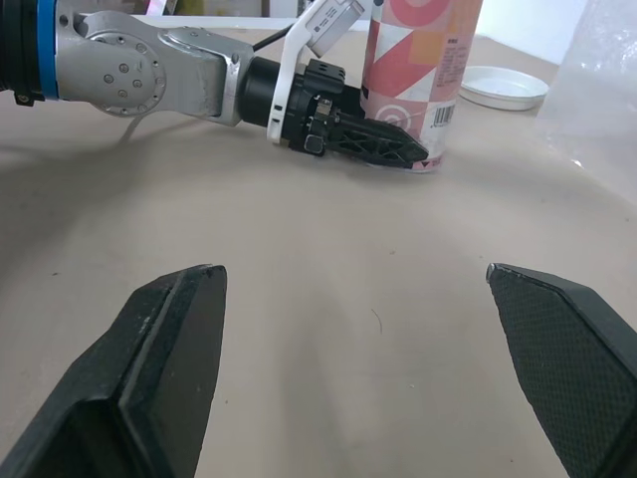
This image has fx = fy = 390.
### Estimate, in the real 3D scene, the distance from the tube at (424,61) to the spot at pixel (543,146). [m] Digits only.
0.174

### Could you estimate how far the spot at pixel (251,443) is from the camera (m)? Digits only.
0.121

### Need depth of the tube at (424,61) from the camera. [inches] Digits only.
9.0

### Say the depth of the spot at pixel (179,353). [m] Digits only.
0.064

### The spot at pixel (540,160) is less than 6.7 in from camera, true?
no

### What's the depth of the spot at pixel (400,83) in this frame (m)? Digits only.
0.240

